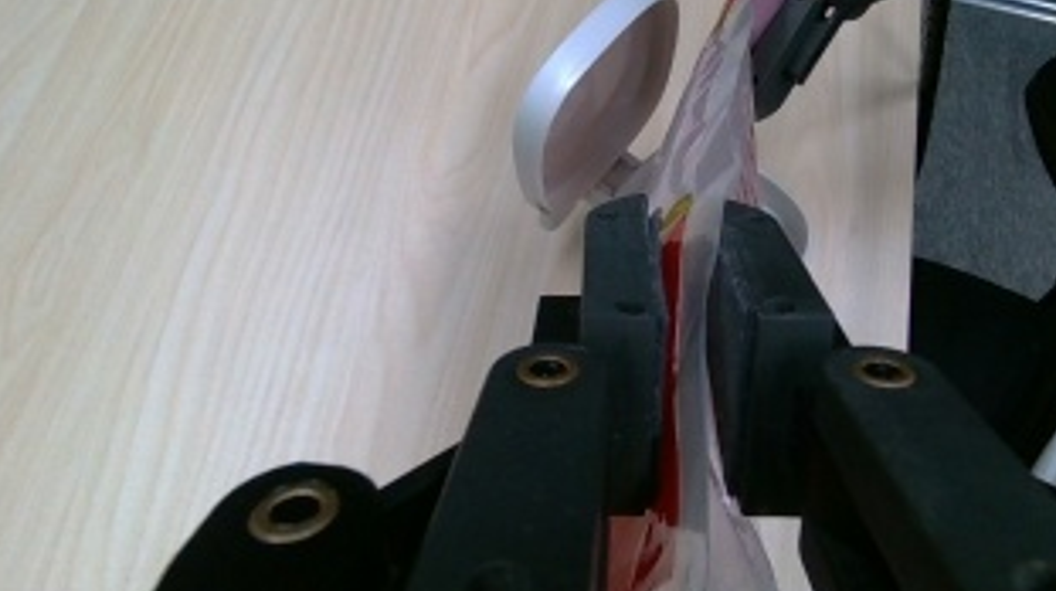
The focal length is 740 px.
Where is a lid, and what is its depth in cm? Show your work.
Location: (595, 90)
Edge pixels: (519, 189), (670, 1)
Size in the image = sqrt((670 - 519)**2 + (189 - 1)**2) = 241 px
Real size ~ 7.6 cm
Depth = focal length * real size / size in the image = 740 * 7.6 / 241 = 23.3 cm
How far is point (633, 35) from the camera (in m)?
0.22
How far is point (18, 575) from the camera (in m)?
0.31
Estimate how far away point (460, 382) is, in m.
0.35
